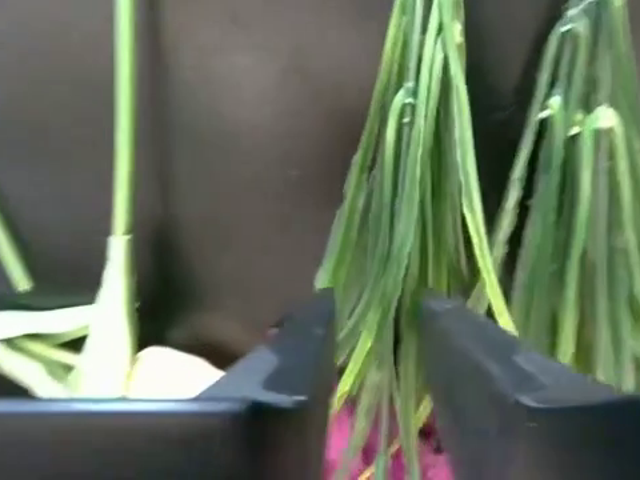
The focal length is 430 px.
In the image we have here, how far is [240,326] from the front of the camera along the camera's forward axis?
0.177 meters

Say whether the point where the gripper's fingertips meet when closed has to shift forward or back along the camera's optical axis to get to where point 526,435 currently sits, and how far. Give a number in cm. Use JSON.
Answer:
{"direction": "back", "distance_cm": 5.3}

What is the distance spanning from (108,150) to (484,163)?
0.134 m

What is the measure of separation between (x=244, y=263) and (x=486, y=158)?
9.3 cm

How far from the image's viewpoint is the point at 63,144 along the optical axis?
0.564 feet

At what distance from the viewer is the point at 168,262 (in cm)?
17.6

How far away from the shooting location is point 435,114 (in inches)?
4.36

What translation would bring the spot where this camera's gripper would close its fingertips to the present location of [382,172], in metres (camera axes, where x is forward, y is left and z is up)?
(0.010, 0.000, 0.036)

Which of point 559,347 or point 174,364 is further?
point 174,364

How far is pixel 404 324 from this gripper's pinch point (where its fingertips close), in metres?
0.009

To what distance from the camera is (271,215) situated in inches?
6.07

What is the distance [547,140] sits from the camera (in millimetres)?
109

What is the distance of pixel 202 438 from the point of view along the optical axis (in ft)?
0.112

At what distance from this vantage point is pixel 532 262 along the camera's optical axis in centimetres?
11.5

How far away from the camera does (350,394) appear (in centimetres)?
12.3

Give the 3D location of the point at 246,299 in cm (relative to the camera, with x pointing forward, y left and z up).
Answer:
(17.1, 2.8, -2.3)

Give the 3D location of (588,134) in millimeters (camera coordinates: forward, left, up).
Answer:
(104, -67, 26)

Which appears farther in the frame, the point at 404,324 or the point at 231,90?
the point at 231,90

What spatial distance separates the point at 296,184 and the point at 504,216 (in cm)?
6.7

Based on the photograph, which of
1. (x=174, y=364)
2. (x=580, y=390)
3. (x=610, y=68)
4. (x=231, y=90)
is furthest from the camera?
(x=174, y=364)

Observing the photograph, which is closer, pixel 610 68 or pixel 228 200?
pixel 610 68

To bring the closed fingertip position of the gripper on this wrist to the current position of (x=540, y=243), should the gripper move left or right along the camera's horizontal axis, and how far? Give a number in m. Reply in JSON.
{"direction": "right", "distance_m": 0.043}

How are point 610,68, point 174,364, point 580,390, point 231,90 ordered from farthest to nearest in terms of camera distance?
point 174,364 > point 231,90 > point 610,68 > point 580,390

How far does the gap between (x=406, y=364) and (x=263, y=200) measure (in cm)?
7.4

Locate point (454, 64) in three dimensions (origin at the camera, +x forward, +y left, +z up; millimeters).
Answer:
(108, -34, 45)

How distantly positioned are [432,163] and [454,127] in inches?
0.42

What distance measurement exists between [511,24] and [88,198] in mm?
163
